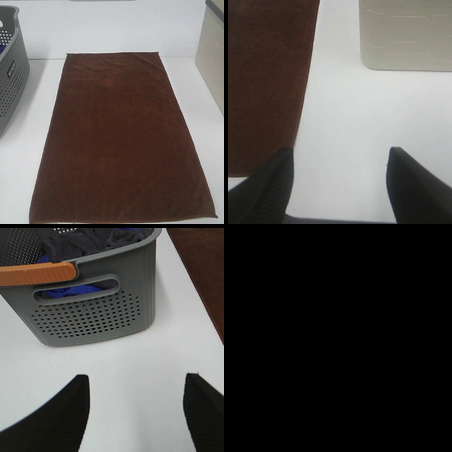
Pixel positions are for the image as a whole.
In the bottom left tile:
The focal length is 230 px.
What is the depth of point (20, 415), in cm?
36.9
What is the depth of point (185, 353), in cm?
41.1
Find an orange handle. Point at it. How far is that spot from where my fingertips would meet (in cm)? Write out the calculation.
Where the fingertips would meet: at (135, 390), depth ≈ 12.1 cm
Orange handle: at (30, 273), depth ≈ 27.8 cm
Ahead = object depth - fingertip depth = 27.8 - 12.1 = 15.7 cm
Right of the fingertips ≈ -12.6 cm
Down from the fingertips ≈ -9.8 cm
Straight-line distance = √(ahead² + right² + down²) = √(15.7² + (-12.6)² + (-9.8)²) = 22.4 cm
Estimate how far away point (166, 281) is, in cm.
53.0
